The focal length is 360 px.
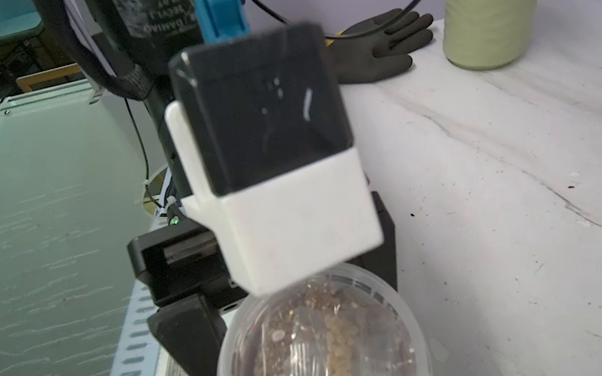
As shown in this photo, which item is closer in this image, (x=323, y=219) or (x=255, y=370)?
(x=323, y=219)

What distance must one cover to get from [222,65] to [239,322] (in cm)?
8.3

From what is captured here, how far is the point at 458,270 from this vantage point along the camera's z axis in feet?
0.923

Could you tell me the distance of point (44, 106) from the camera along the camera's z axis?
0.669 m

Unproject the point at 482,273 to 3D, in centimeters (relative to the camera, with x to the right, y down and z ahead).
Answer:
(14.4, 6.4, 27.5)

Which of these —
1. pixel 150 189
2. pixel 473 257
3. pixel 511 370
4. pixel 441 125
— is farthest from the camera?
pixel 150 189

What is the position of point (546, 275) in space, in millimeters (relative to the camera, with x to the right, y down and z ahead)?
(188, 63, 263)

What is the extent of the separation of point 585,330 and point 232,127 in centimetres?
28.2

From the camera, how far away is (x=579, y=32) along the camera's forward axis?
47.6cm

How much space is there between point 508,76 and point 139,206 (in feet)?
1.513

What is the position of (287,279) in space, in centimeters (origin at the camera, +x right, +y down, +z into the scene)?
(-0.3, 1.7, 6.8)

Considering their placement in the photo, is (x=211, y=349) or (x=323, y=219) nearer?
(x=323, y=219)

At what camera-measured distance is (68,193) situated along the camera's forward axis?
0.470 meters

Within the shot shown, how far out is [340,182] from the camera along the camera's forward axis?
7.0 centimetres

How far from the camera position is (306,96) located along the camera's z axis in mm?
69

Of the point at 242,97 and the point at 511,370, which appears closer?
the point at 242,97

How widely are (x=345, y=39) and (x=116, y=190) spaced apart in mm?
366

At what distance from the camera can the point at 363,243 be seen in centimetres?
7.2

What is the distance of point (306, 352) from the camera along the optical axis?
0.115 meters

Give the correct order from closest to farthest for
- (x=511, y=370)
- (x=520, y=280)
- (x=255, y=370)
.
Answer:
(x=255, y=370) < (x=511, y=370) < (x=520, y=280)

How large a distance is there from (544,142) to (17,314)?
21.32 inches

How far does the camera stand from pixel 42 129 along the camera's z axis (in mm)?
609

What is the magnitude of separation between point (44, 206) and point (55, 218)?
0.036 meters
